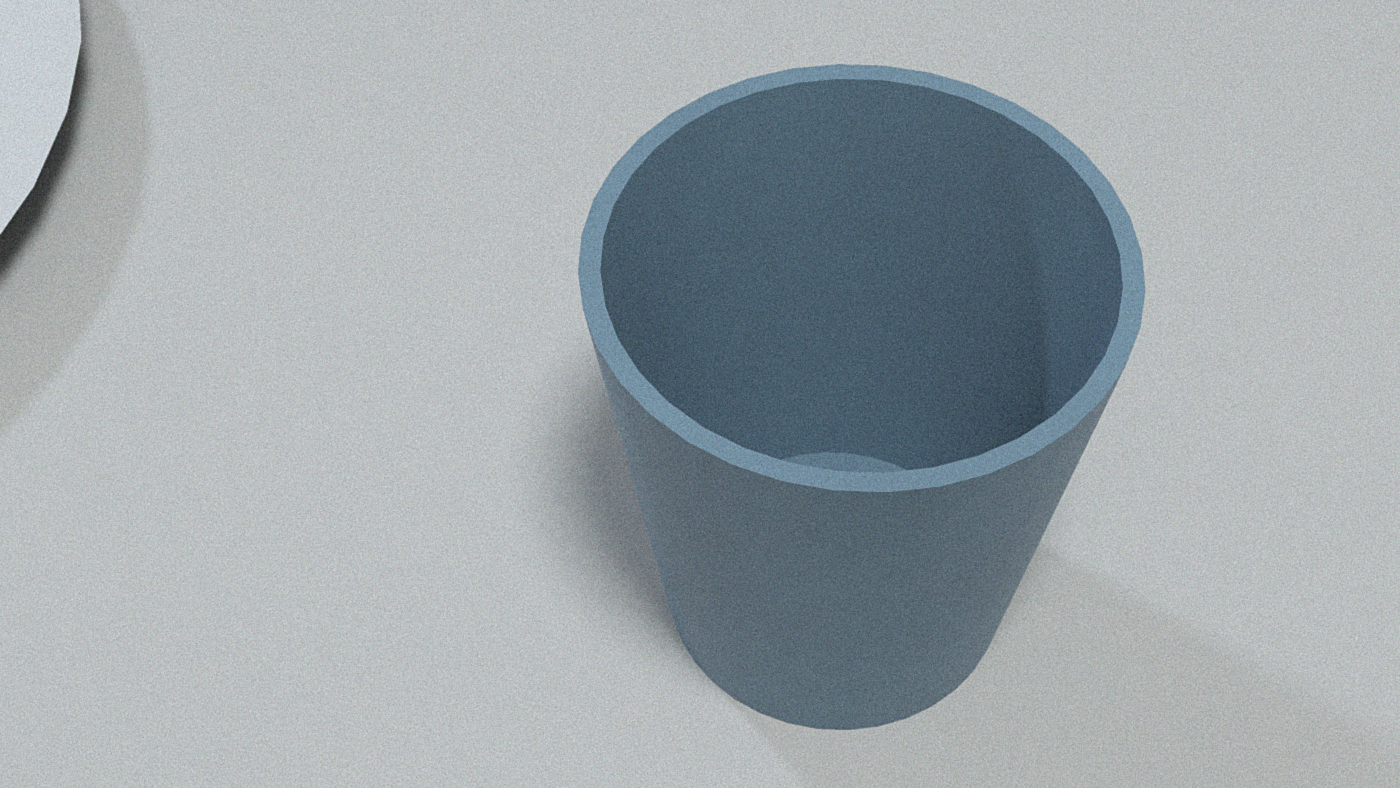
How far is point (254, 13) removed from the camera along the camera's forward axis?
0.459 m

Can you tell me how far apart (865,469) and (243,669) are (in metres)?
0.104

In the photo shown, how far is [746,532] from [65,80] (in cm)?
18.3

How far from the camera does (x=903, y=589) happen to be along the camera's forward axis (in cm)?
31.8

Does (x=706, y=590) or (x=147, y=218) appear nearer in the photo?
(x=706, y=590)

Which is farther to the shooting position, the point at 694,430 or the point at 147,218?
the point at 147,218

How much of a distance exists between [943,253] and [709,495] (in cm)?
6.8

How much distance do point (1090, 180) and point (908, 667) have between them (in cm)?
7.5

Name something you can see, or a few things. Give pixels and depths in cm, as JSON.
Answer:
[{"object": "cup", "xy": [853, 349], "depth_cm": 37.3}]

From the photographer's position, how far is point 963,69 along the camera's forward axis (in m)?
0.450

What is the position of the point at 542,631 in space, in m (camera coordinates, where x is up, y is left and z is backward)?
(-0.037, 0.025, -0.372)

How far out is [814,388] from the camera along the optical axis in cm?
37.8

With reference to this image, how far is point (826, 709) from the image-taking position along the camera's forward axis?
35.4 centimetres

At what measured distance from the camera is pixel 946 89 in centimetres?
33.6

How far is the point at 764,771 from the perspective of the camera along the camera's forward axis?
14.04 inches

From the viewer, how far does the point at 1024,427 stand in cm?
35.5

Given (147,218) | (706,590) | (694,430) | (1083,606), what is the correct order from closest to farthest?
(694,430), (706,590), (1083,606), (147,218)

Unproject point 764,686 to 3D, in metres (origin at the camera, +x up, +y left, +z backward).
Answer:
(-0.044, -0.010, -0.353)
